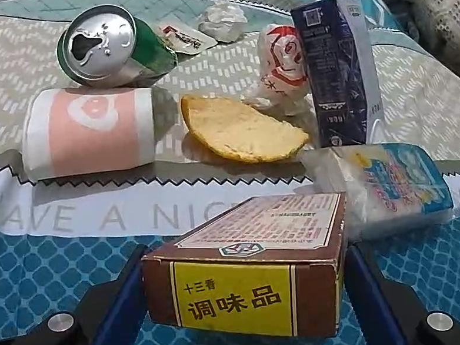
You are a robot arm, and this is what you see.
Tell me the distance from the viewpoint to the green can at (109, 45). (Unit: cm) ~21.4 centimetres
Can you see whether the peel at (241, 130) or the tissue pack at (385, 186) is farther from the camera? The peel
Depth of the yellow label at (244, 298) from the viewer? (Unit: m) ~0.089 metres
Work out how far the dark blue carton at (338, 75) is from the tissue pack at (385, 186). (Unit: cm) ~9.1 centimetres
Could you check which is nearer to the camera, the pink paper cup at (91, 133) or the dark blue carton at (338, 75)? The pink paper cup
